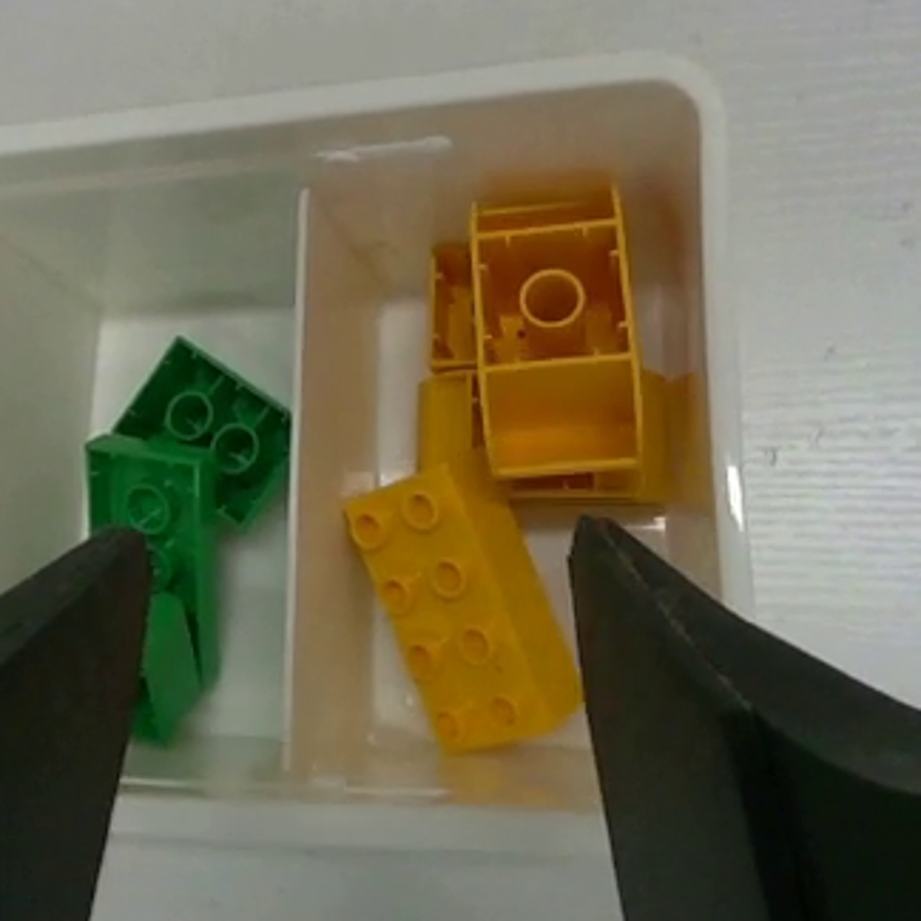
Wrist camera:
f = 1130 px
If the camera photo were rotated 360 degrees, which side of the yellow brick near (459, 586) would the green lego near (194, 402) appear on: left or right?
left
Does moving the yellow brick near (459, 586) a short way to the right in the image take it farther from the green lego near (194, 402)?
yes
